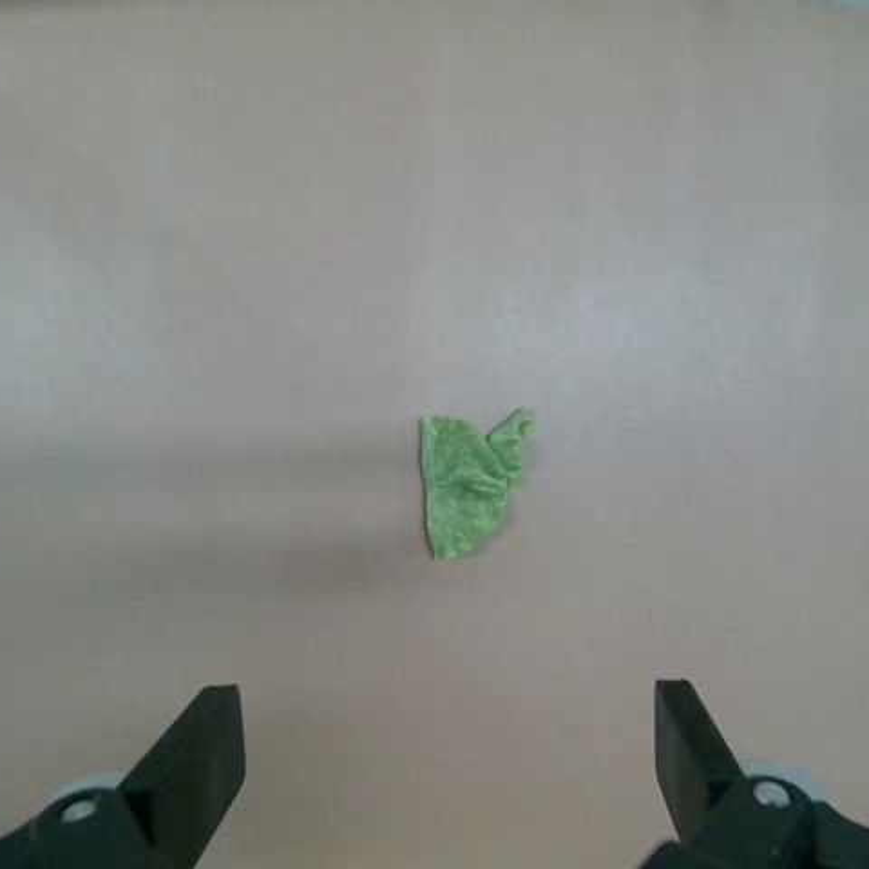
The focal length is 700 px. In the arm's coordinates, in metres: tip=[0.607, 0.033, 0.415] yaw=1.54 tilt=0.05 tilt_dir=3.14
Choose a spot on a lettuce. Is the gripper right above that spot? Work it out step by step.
Lettuce: at (471, 484)
Going straight down, the gripper lands at: (479, 479)
Error right in the picture ≈ -0.007 m
Error up in the picture ≈ -0.003 m
Picture right, in the arm's axes = (cos(yaw), sin(yaw)) = (cos(1.54), sin(1.54)) = (0.031, 1.000)
Picture up, in the arm's axes = (-sin(yaw), cos(yaw)) = (-1.000, 0.031)
Move = error right × picture right + error up × picture up = -0.007 × (0.031, 1.000) + (-0.003) × (-1.000, 0.031) = (0.003, -0.007) m
Target = tip + move = (0.607, 0.033) + (0.003, -0.007) = (0.610, 0.026) m
Length of the move = √(0.003² + (-0.007)²) = 0.008 m
Lined up (within 0.02 m)? 0.008 < 0.02, so yes
